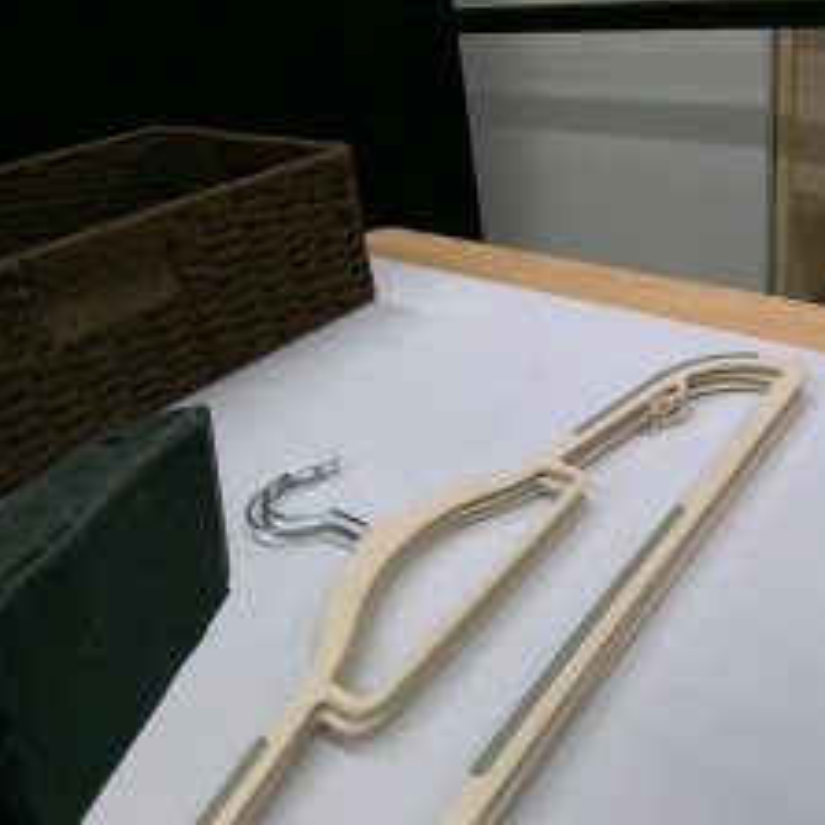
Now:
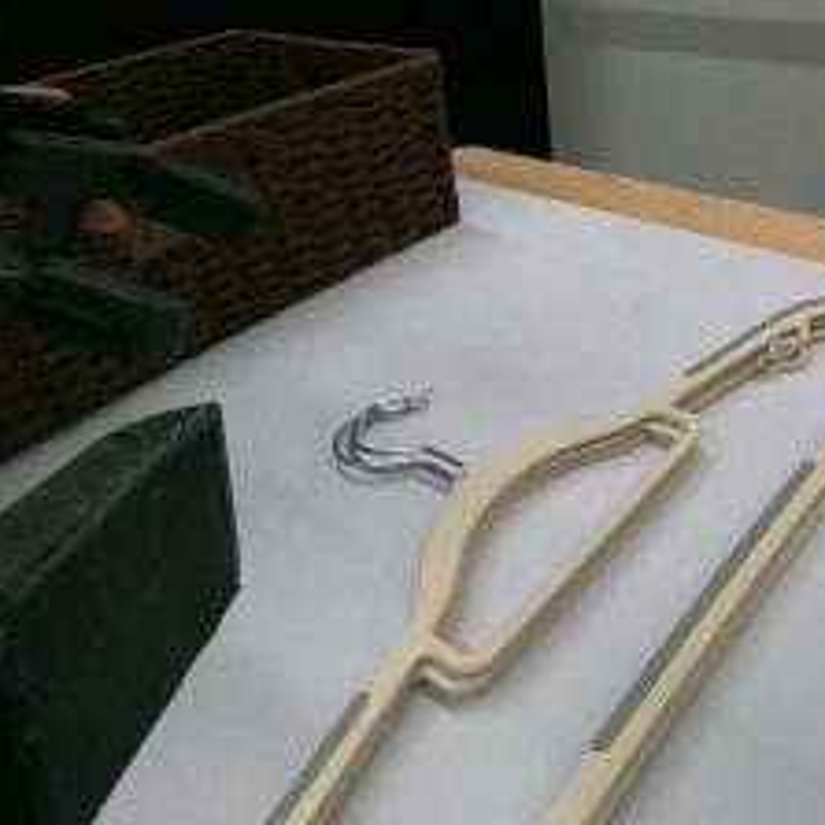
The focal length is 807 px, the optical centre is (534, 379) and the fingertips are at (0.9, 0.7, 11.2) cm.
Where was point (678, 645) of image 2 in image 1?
[554, 676]
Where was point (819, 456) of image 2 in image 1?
[689, 501]
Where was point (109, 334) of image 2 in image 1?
[28, 416]
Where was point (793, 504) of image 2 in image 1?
[663, 545]
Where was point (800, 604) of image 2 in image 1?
[669, 635]
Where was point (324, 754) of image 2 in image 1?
[223, 798]
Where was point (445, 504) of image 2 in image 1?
[349, 561]
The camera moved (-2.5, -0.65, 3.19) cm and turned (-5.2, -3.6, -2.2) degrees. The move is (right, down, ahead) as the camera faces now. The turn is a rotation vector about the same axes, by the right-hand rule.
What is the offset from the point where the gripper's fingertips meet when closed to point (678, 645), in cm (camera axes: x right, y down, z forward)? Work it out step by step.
Same point in image 1: (554, 676)
Lens distortion: small
With the camera's turn undone = (554, 676) rotated by (5.2, 3.6, 2.2) degrees = (594, 598)
Parallax in x = 594 - 678 = -84 px
Pixels from centre = 594 - 534 = 60 px
Depth = (focal length · move right - pixels from centre · move ahead) / parallax = (807 · (-2.5) - 60 · 3.19) / (-84) = (-2017.5 - 191.4) / (-84) = -2208.9 / (-84) = 26.3 cm
Right of the camera = (x - centre x) · depth / focal length = (678 - 534) · 26.3 / 807 = 4.7 cm
Down from the camera = (y - centre y) · depth / focal length = (645 - 379) · 26.3 / 807 = 8.7 cm
From the fingertips = (right, down, depth) - fingertips = (4.7, 8.7, 26.3) - (0.9, 0.7, 11.2) = (3.8, 8.0, 15.1) cm
Between the fingers? no
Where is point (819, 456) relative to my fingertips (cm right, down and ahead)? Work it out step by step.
Same point in image 1: (689, 501)
Lens distortion: small
With the camera's turn undone = (689, 501) rotated by (5.2, 3.6, 2.2) degrees = (737, 435)
Parallax in x = 737 - 819 = -82 px
Pixels from centre = 737 - 534 = 203 px
Depth = (focal length · move right - pixels from centre · move ahead) / parallax = (807 · (-2.5) - 203 · 3.19) / (-82) = (-2017.5 - 647.57) / (-82) = -2665.07 / (-82) = 32.5 cm
Right of the camera = (x - centre x) · depth / focal length = (819 - 534) · 32.5 / 807 = 11.5 cm
Down from the camera = (y - centre y) · depth / focal length = (456 - 379) · 32.5 / 807 = 3.1 cm
From the fingertips = (right, down, depth) - fingertips = (11.5, 3.1, 32.5) - (0.9, 0.7, 11.2) = (10.6, 2.4, 21.3) cm
Between the fingers? no
